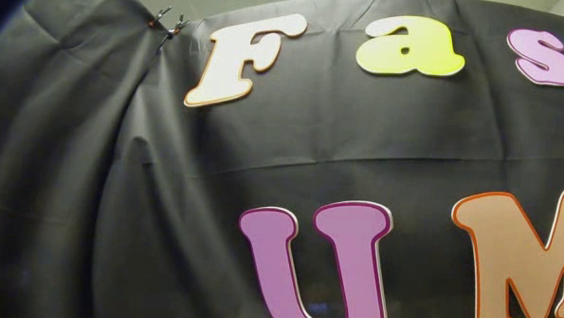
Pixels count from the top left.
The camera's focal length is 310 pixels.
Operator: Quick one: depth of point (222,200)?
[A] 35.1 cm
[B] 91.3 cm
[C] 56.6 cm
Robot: [C] 56.6 cm
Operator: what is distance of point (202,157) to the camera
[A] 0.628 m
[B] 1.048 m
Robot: [A] 0.628 m
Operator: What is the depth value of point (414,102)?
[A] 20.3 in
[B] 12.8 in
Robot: [A] 20.3 in
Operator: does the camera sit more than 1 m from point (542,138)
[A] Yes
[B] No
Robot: [B] No
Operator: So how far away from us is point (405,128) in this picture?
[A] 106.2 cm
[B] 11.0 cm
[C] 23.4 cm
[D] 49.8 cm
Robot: [D] 49.8 cm
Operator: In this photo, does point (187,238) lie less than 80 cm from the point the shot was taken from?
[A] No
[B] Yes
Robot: [B] Yes
